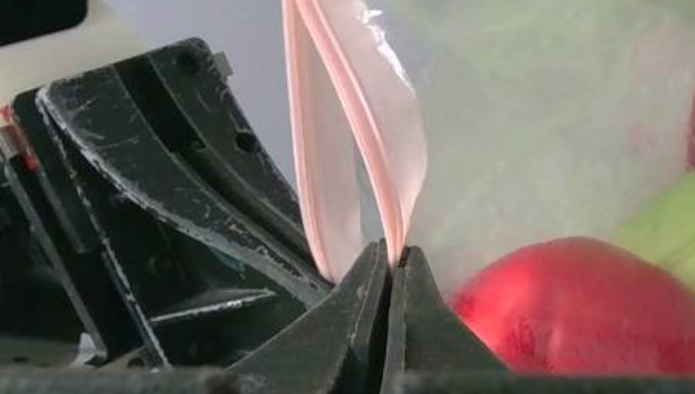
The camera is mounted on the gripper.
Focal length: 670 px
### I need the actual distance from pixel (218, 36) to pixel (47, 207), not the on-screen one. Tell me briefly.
From pixel (218, 36) to pixel (47, 207) it is 487 mm.

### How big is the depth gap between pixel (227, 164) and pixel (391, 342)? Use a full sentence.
The depth gap between pixel (391, 342) and the farther pixel (227, 164) is 117 mm.

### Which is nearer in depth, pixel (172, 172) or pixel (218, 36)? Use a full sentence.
Between pixel (172, 172) and pixel (218, 36), the one closer to the camera is pixel (172, 172).

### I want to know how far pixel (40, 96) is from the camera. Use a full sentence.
From the look of it, pixel (40, 96) is 198 mm from the camera.

